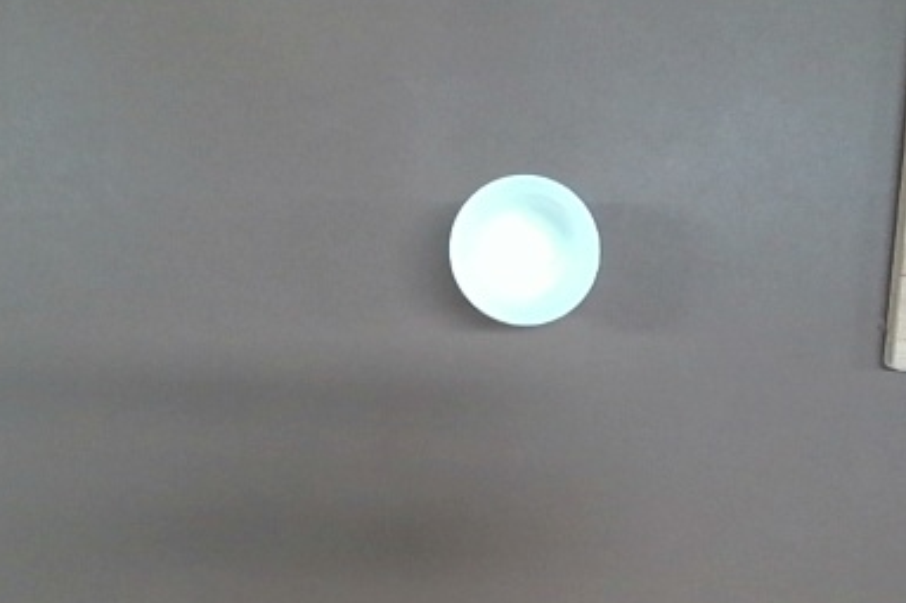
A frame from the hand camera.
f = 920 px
- width of the white cup at pixel column 523, row 244?
- 8 cm.
- Need depth of the white cup at pixel column 523, row 244 from the camera.
- 48 cm.
